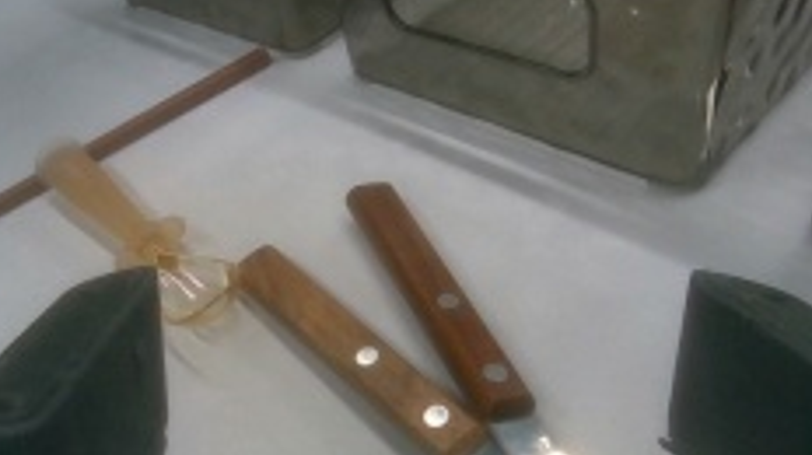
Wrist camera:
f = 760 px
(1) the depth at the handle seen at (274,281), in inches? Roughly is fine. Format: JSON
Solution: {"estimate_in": 9}
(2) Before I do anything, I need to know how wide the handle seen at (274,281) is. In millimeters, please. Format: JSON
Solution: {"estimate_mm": 15}
